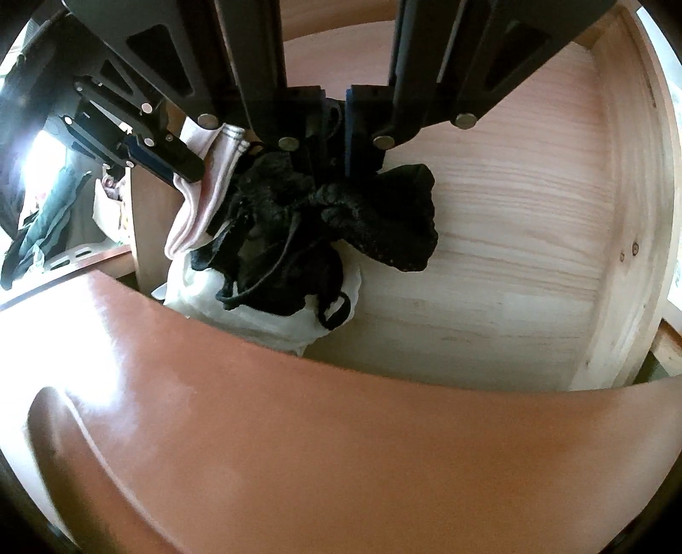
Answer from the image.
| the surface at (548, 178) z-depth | 0.202 meters. |
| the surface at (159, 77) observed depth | 0.043 meters. |
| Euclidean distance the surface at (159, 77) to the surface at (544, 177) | 0.311 meters. |
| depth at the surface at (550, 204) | 0.203 meters. |
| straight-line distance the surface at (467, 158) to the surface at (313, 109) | 0.221 meters. |
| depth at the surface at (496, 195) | 0.223 meters. |
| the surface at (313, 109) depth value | 0.068 meters. |
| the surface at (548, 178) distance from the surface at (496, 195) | 0.070 meters. |
